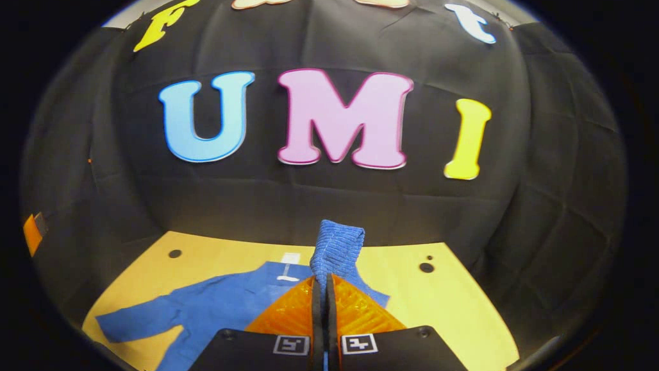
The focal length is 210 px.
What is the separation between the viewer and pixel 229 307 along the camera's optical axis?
34.5 cm

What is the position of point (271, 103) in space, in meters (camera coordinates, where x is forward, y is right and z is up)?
(0.500, -0.153, 0.256)

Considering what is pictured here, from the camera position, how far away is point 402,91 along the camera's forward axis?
1.602ft

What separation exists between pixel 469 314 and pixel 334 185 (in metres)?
0.573

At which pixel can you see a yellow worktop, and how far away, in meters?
(450, 306), 0.373 meters

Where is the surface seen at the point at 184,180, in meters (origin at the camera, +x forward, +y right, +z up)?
(0.572, -0.490, 0.026)

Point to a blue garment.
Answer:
[207,309]

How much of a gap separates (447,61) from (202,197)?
3.120 feet

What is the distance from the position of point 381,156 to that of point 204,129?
20.92 inches

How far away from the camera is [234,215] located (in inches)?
24.87

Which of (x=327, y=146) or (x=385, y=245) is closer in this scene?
(x=327, y=146)

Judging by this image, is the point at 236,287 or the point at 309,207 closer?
the point at 236,287

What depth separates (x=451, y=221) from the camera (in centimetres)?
66.9

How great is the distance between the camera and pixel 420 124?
0.526 metres

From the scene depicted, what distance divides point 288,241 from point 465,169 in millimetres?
674

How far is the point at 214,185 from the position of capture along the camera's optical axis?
0.586 meters

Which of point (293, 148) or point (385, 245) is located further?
point (385, 245)

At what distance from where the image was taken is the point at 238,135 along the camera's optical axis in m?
0.529

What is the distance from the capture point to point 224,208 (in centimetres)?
62.0
